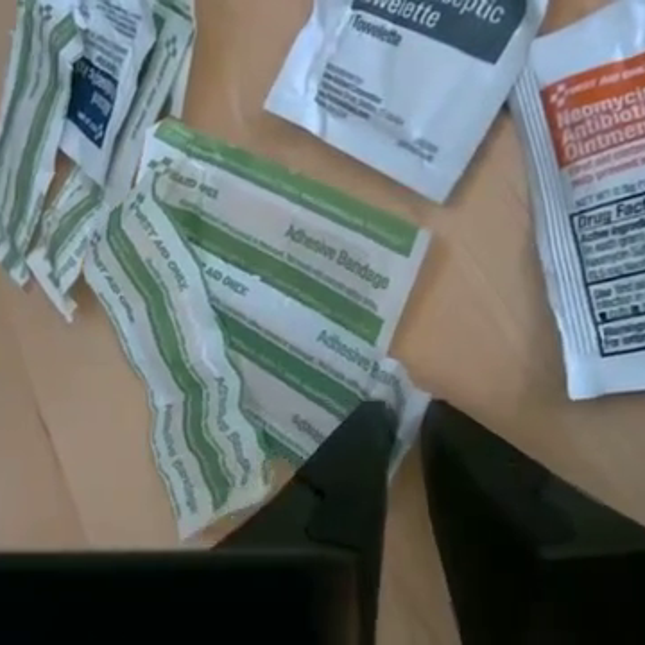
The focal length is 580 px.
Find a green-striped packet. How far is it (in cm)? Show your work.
Pixel: (144, 278)
Endpoints: (118, 206), (230, 511)
Size in the image = √((230 - 118)² + (511 - 206)²) = 325 px
True size ≈ 8.1 cm
Depth = focal length · true size / size in the image = 580 · 8.1 / 325 = 14.5 cm
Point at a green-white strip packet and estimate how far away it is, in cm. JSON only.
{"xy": [45, 38], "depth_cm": 16.1}
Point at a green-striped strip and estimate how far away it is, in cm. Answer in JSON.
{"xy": [352, 214], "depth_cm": 11.7}
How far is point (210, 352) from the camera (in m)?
0.14
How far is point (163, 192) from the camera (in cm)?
14.0
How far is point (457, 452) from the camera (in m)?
0.08
